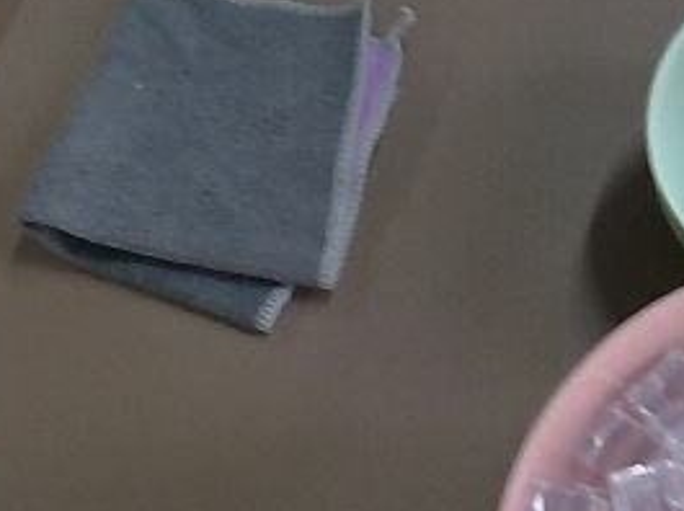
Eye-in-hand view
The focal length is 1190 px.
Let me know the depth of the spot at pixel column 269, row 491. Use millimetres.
436

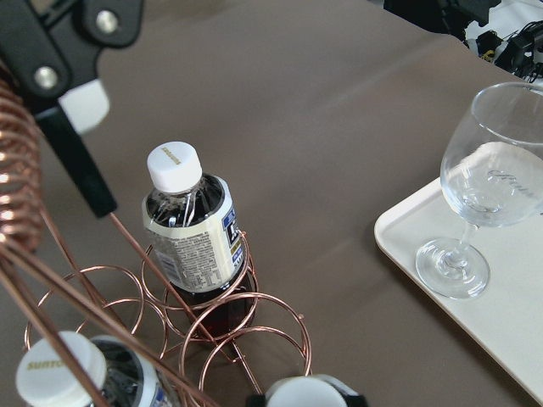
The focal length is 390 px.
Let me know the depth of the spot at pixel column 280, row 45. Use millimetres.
704

